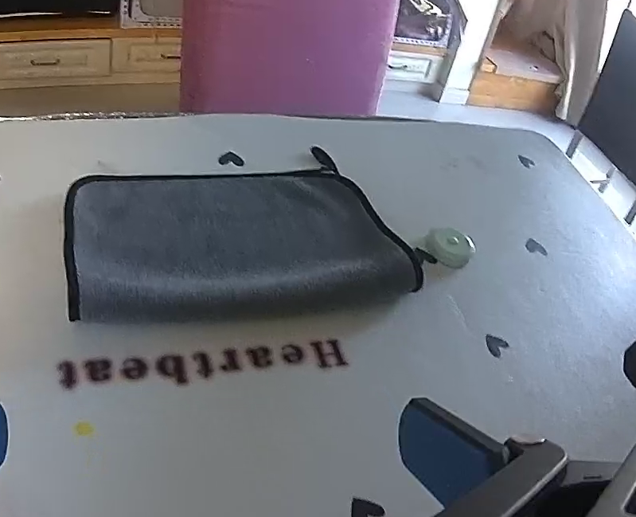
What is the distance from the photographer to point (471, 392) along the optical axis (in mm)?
472

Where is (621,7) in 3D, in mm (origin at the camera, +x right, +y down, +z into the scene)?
(1613, -1248, 2569)

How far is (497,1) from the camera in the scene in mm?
2348

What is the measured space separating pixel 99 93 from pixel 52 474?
6.288 feet

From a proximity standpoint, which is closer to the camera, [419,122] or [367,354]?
[367,354]

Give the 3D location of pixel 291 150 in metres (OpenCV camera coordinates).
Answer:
(-0.028, -0.121, 0.662)

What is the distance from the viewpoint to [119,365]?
0.406 m

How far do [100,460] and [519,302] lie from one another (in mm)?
413

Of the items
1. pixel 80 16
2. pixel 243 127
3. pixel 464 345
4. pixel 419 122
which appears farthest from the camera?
pixel 80 16

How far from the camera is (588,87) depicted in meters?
2.720

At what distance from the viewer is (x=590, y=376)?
0.519 metres

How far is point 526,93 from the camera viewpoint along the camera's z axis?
2757mm

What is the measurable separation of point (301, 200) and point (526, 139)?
0.438 meters

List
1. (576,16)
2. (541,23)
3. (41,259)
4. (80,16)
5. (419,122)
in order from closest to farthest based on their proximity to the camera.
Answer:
(41,259), (419,122), (80,16), (576,16), (541,23)

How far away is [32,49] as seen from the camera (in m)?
1.833

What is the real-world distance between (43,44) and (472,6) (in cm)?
173.8

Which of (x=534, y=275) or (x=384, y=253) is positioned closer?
(x=384, y=253)

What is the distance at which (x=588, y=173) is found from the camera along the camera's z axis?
94.43 inches

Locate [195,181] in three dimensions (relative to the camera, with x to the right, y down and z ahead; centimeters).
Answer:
(-11.8, -7.5, 56.7)

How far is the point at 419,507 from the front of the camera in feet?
1.258

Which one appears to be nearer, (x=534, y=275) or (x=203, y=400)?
(x=203, y=400)

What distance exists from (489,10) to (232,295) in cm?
236.9

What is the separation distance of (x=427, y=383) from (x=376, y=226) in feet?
0.544
